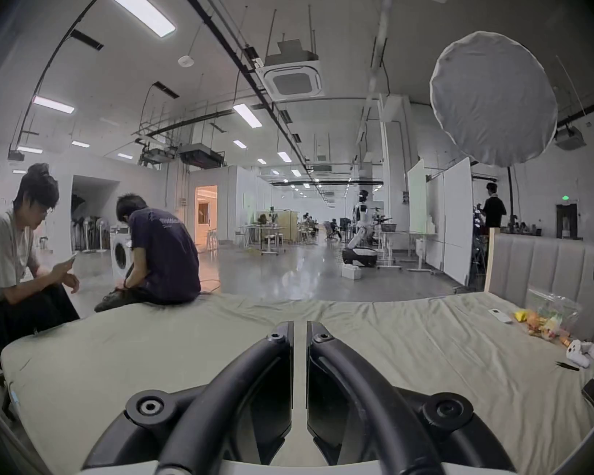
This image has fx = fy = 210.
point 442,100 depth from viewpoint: 0.8 m
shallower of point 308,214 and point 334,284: point 334,284
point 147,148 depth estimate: 5.6 m
